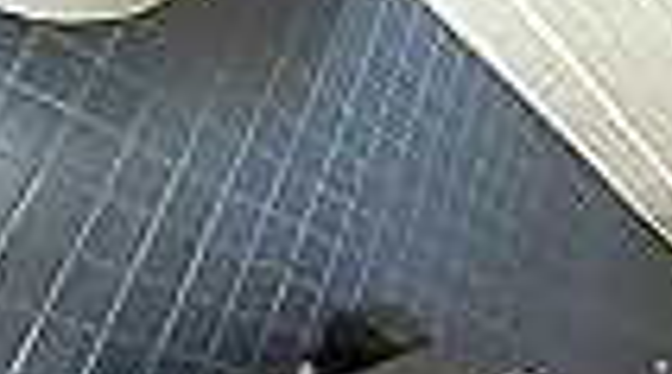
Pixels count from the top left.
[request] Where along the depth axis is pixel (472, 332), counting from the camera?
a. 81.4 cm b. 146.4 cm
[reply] a
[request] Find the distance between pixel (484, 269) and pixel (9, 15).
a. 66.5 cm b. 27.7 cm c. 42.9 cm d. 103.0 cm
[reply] a
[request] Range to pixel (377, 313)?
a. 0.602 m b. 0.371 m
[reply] a
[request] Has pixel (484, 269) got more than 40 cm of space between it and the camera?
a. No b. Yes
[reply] b
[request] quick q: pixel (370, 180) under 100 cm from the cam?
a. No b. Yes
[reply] b
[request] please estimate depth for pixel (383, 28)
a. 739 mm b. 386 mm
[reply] a
